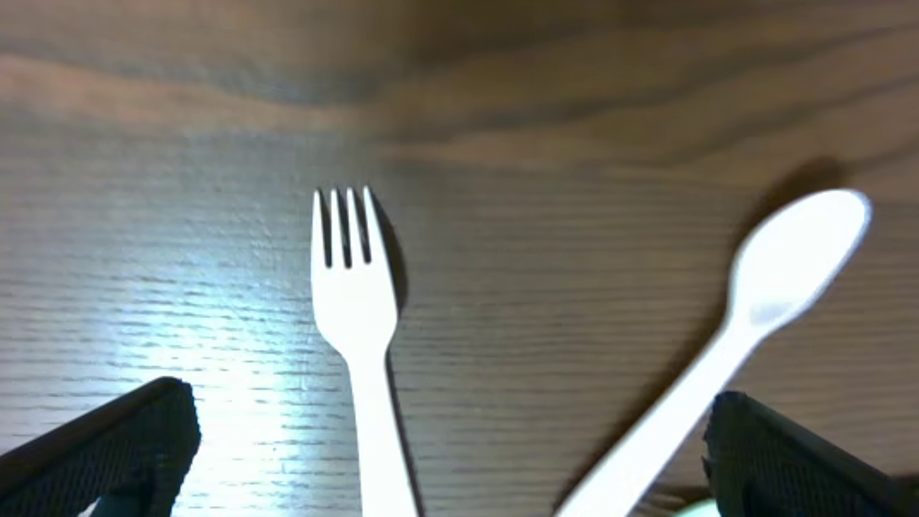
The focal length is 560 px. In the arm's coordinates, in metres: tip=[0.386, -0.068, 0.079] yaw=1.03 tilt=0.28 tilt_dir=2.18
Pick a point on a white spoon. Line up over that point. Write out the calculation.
White spoon: at (797, 249)
Going straight down, the gripper lands at: (414, 282)
Gap right in the picture ≈ 0.130 m
Gap up in the picture ≈ 0.011 m
Picture right, in the arm's axes = (cos(yaw), sin(yaw)) = (cos(1.03), sin(1.03)) = (0.515, 0.857)
Picture up, in the arm's axes = (-sin(yaw), cos(yaw)) = (-0.857, 0.515)
Move = gap right * picture right + gap up * picture up = 0.130 * (0.515, 0.857) + 0.011 * (-0.857, 0.515) = (0.058, 0.117) m
Goal = tip + move = (0.386, -0.068) + (0.058, 0.117) = (0.444, 0.049) m
Distance to move = sqrt(0.058^2 + 0.117^2) = 0.131 m
Lined up already (within 0.02 m)? 0.131 >= 0.02, so no
